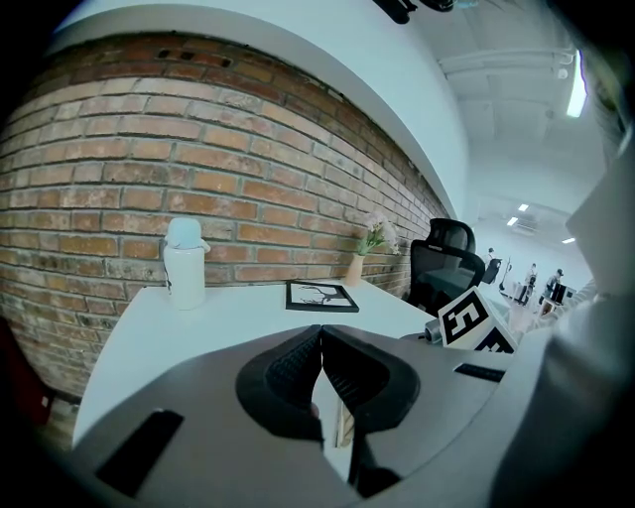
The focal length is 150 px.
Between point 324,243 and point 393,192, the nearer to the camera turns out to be point 324,243.
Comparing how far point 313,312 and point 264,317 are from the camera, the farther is point 313,312.
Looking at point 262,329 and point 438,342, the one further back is point 262,329.
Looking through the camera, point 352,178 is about 524mm away.
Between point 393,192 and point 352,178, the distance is 309mm.
